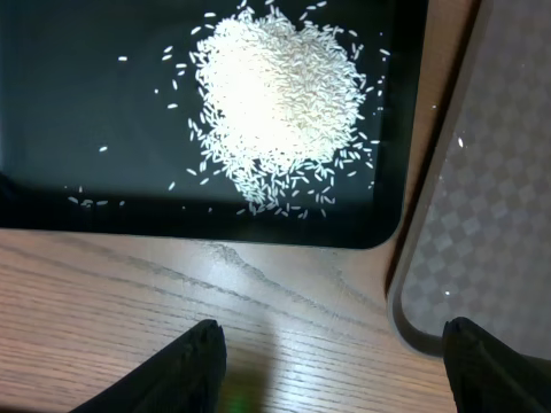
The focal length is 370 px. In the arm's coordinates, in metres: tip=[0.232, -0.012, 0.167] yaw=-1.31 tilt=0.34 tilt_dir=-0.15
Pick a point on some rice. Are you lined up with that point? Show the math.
Rice: at (282, 98)
Spot straight below the gripper: (295, 218)
Gap right in the picture ≈ -0.008 m
Gap up in the picture ≈ 0.083 m
Picture right, in the arm's axes = (cos(yaw), sin(yaw)) = (cos(-1.31), sin(-1.31)) = (0.258, -0.966)
Picture up, in the arm's axes = (-sin(yaw), cos(yaw)) = (0.966, 0.258)
Move = gap right · picture right + gap up · picture up = -0.008 · (0.258, -0.966) + 0.083 · (0.966, 0.258) = (0.078, 0.029) m
New position = tip + move = (0.232, -0.012) + (0.078, 0.029) = (0.310, 0.017) m
Length of the move = √(0.078² + 0.029²) = 0.083 m
Lined up (within 0.02 m)? 0.083 ≥ 0.02, so no
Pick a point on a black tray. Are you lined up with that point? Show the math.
Black tray: at (76, 115)
Spot straight below the gripper: (295, 218)
Gap right in the picture ≈ -0.141 m
Gap up in the picture ≈ 0.070 m
Picture right, in the arm's axes = (cos(yaw), sin(yaw)) = (cos(-1.31), sin(-1.31)) = (0.258, -0.966)
Picture up, in the arm's axes = (-sin(yaw), cos(yaw)) = (0.966, 0.258)
Move = gap right · picture right + gap up · picture up = -0.141 · (0.258, -0.966) + 0.070 · (0.966, 0.258) = (0.031, 0.154) m
New position = tip + move = (0.232, -0.012) + (0.031, 0.154) = (0.263, 0.142) m
Length of the move = √(0.031² + 0.154²) = 0.157 m
Lined up (within 0.02 m)? 0.157 ≥ 0.02, so no
